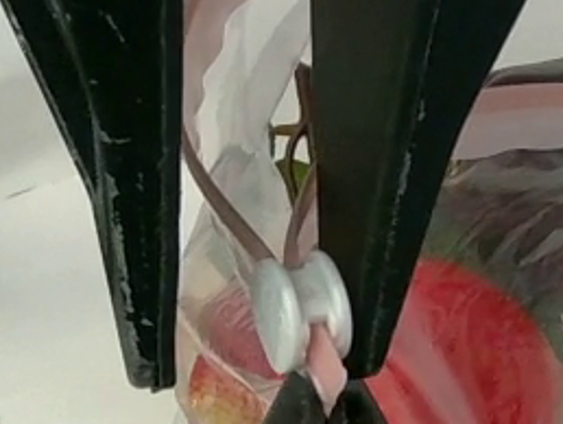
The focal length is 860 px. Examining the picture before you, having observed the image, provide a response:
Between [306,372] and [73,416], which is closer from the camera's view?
[306,372]

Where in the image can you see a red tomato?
(485, 361)

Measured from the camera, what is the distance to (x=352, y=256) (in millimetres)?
118

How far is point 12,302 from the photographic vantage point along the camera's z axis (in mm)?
480

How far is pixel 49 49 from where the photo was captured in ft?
0.393

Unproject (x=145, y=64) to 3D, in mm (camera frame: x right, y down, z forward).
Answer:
(-14, -15, 91)

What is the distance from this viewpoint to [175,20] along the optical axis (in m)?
0.090

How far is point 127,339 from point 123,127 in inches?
1.21

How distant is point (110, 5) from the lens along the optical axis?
8.7 cm

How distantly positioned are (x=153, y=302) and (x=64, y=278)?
1.275 ft

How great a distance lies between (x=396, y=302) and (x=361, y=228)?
0.039ft

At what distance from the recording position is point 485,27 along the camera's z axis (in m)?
0.098

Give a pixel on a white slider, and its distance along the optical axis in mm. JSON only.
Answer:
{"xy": [300, 311], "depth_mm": 119}

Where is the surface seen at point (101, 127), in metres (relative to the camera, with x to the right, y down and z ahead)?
(-0.019, -0.009, 0.094)

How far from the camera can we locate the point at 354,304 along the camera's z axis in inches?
4.63

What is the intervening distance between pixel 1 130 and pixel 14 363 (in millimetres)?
162

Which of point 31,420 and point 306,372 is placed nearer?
point 306,372

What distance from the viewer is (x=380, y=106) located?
4.24 inches
